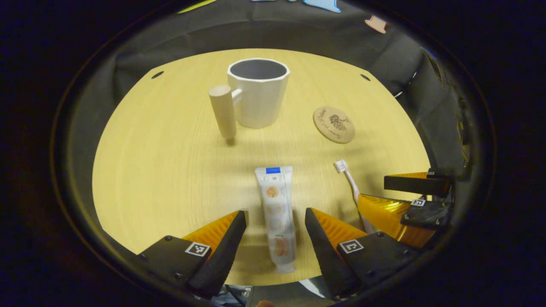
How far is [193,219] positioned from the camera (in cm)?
14.1

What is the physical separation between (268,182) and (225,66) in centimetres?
40.7

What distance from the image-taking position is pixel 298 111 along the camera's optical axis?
24.7 centimetres

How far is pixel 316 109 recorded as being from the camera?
25.2 cm

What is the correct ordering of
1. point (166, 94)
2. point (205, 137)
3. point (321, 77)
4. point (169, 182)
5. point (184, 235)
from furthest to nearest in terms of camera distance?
1. point (321, 77)
2. point (166, 94)
3. point (205, 137)
4. point (169, 182)
5. point (184, 235)

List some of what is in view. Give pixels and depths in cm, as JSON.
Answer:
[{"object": "white toothpaste tube", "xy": [276, 215], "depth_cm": 15.1}, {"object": "cylindrical wooden handle", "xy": [222, 111], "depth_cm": 12.6}, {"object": "white faceted cup", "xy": [258, 94], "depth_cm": 14.8}, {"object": "pale wooden desktop", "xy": [162, 170], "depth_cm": 16.2}]

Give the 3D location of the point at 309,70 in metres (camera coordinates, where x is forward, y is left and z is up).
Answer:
(0.348, -0.118, 0.314)

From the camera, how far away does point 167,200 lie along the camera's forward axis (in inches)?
5.67

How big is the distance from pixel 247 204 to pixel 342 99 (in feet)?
1.127

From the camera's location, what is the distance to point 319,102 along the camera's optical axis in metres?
0.269

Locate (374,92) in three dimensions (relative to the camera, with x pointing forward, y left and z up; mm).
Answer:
(355, -387, 270)

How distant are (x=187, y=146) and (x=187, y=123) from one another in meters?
0.056

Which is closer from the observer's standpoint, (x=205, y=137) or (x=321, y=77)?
(x=205, y=137)

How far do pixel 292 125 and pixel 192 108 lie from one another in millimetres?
202

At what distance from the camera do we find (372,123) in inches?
10.52

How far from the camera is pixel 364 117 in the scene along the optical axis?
273mm

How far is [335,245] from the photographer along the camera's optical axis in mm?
69

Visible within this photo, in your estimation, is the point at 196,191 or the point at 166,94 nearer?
the point at 196,191
